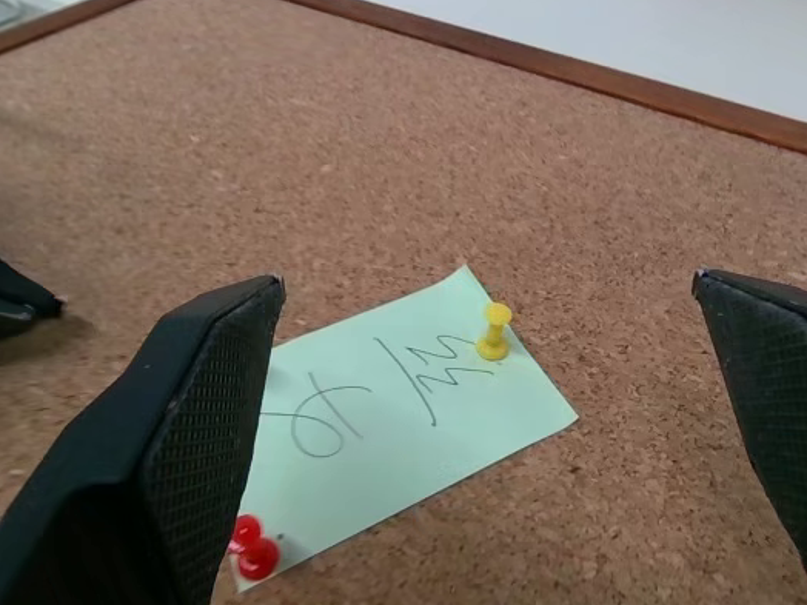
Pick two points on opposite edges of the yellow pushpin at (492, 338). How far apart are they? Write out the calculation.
Physical span: about 1.4 cm
Edge pixels: (490, 361), (497, 302)
Apparent span = sqrt((497 - 490)^2 + (361 - 302)^2) = 59 px
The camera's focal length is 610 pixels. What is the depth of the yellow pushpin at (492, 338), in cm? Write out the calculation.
Distance from the camera = focal length * physical span / apparent span = 610 * 1.4 / 59 = 14.5 cm
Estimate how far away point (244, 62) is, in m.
0.26
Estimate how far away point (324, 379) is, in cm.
14.1
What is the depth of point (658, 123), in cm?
22.0
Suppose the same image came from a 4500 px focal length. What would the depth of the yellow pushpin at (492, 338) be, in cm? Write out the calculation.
Distance from the camera = focal length * physical span / apparent span = 4500 * 1.4 / 59 = 106.8 cm
